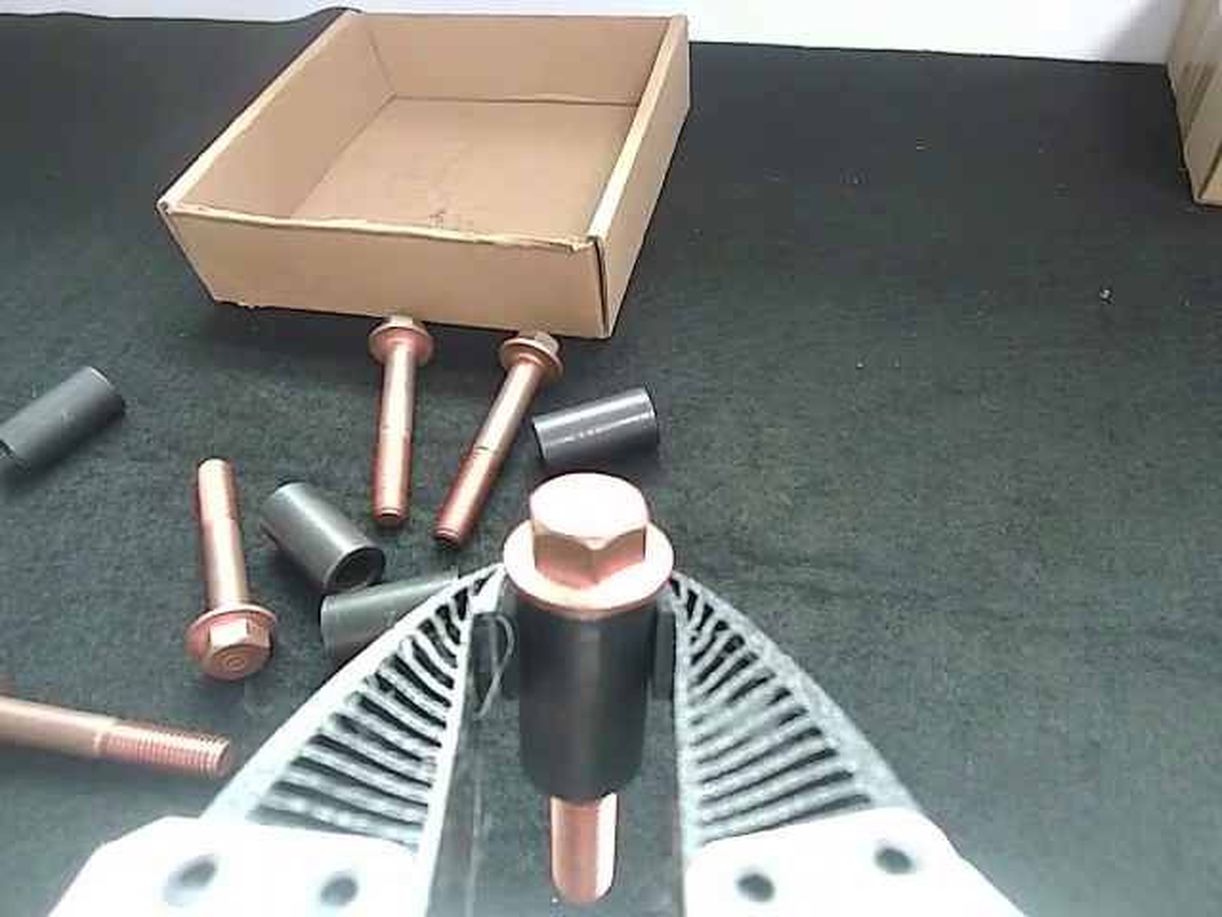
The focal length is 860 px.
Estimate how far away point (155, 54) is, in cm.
49.3
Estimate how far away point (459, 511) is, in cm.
25.0
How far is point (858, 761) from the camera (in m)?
0.088
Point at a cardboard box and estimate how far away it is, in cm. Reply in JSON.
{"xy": [403, 260], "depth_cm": 28.5}
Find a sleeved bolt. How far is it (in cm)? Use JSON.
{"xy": [583, 677], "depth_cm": 11.7}
